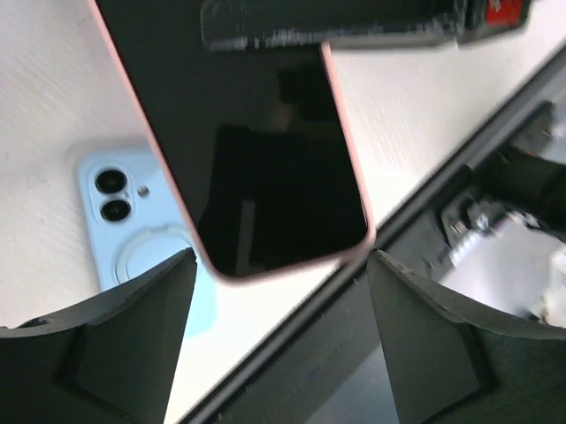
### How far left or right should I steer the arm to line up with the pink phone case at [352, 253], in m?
right by 0.029

